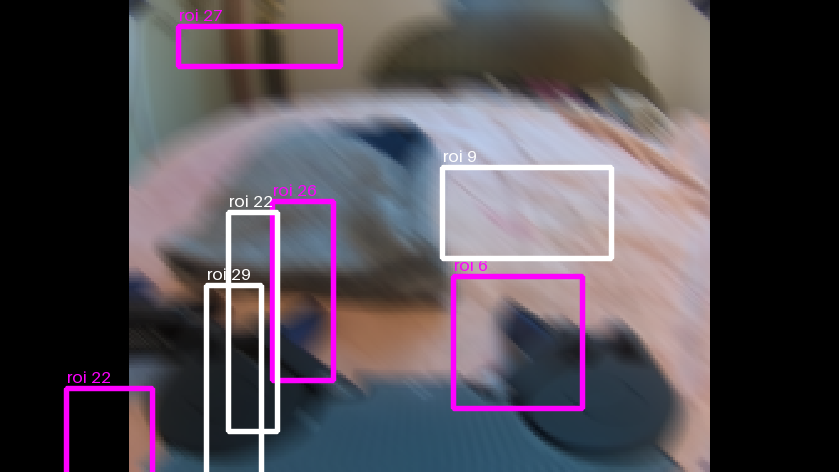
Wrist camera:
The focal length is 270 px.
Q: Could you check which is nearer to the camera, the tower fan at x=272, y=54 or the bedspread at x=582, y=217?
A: the bedspread
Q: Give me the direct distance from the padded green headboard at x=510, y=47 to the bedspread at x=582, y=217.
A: 54.0 in
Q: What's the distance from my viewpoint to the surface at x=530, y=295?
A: 5.9 in
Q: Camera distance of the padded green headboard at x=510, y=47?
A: 42.7 in
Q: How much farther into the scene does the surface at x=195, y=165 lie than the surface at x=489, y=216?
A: 4.8 in
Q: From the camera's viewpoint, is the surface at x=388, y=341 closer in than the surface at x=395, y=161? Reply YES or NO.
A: YES
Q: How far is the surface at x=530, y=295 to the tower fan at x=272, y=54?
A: 52.9 in
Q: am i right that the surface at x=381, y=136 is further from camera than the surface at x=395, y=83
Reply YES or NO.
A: NO
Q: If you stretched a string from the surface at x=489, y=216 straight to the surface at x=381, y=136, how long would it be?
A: 5.9 in
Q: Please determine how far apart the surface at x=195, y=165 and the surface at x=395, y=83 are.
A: 45.4 in
